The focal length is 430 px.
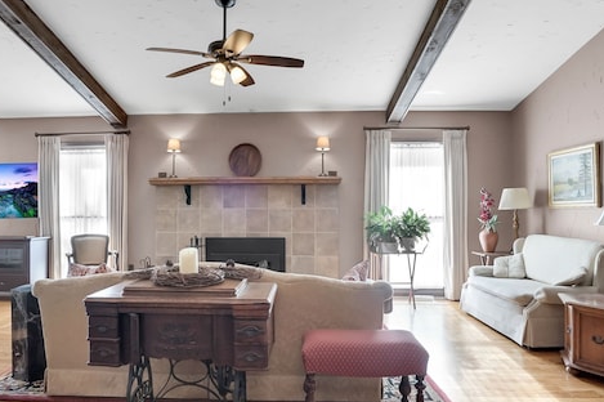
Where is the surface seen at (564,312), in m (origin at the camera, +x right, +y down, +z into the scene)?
(2.00, 0.85, 3.42)

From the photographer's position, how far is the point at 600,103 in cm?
415

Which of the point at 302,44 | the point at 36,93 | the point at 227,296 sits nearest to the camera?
the point at 227,296

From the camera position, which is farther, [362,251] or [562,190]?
[362,251]

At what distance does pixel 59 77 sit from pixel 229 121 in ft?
6.93

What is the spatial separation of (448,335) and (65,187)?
520 centimetres

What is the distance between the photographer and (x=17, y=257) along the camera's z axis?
16.8 feet

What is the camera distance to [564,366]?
3298mm

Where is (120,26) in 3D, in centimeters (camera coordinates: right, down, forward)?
(-169, -162, 384)

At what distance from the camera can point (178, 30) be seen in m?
3.85

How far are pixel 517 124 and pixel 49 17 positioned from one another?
5.49 meters

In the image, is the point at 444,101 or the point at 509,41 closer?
the point at 509,41

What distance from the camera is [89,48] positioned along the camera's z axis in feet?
13.8

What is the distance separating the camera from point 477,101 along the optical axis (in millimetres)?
5608

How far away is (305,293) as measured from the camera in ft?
8.01

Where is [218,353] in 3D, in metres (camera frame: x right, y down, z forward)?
(-0.37, 0.66, 1.82)

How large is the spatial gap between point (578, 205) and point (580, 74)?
4.27 ft

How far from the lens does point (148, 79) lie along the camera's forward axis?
4.82 meters

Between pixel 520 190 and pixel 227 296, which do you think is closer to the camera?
pixel 227 296

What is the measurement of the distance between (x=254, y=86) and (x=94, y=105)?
1.97m

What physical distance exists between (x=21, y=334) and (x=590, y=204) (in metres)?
4.98

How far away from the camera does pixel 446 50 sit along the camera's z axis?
14.4ft

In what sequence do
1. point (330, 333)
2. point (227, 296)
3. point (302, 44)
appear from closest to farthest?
point (227, 296), point (330, 333), point (302, 44)
